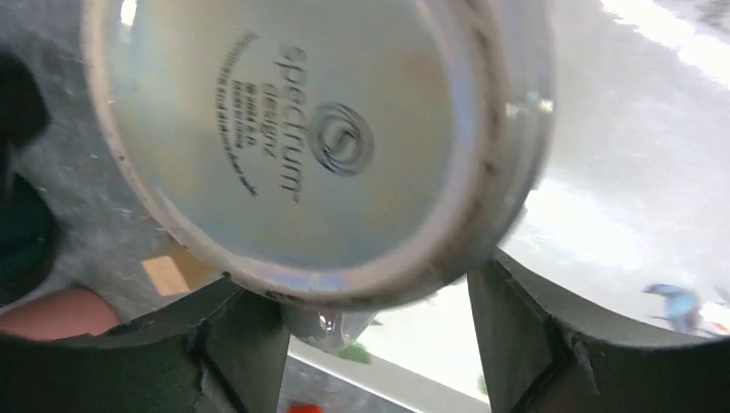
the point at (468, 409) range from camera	24.5 cm
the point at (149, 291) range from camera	31.3 cm
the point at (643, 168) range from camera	16.2 cm
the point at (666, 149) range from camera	15.6 cm
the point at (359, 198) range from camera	7.5 cm
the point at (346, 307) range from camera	8.4 cm
